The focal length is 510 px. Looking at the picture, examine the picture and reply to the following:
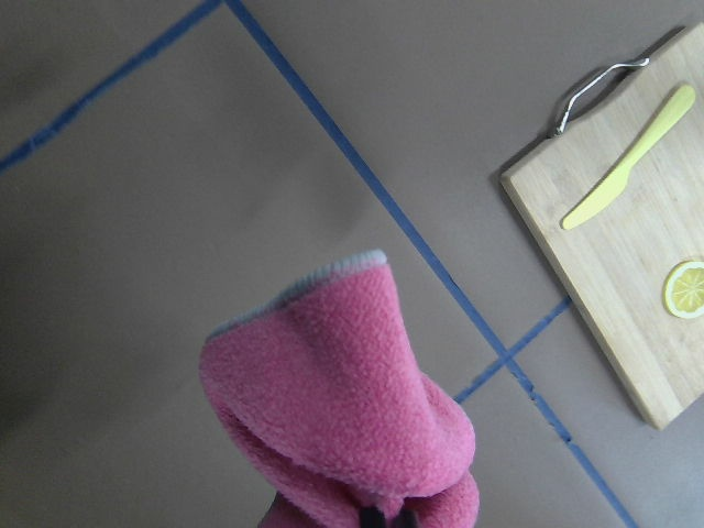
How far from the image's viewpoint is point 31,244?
380 millimetres

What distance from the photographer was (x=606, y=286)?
48.7 cm

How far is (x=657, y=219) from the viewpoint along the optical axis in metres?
0.486

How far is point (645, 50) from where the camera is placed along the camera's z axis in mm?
469

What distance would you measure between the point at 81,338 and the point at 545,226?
0.400m

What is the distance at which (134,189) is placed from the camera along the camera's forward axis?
0.390m

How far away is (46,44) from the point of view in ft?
1.182

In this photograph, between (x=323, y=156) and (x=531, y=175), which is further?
(x=531, y=175)

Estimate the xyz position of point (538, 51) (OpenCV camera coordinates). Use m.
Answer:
(0.162, -0.189, 0.446)

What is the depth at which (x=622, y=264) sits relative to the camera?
48.7 centimetres

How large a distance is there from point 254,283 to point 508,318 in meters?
0.240

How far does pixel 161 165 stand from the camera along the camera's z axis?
0.391 metres

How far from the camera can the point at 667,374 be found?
20.64 inches

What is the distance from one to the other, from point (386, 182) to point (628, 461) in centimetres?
40.7

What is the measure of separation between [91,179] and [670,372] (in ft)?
1.862

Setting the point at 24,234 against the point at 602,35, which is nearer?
the point at 24,234

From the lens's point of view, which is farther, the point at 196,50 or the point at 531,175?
the point at 531,175

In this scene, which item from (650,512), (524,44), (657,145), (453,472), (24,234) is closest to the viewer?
(453,472)

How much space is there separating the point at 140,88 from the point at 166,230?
0.350 feet

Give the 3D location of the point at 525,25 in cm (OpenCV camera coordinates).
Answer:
(14.9, -20.8, 44.0)

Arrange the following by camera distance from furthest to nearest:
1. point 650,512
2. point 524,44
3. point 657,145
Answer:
1. point 650,512
2. point 657,145
3. point 524,44

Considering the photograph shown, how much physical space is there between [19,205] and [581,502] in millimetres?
597

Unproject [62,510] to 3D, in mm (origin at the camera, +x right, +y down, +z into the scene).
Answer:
(-239, 201, 419)
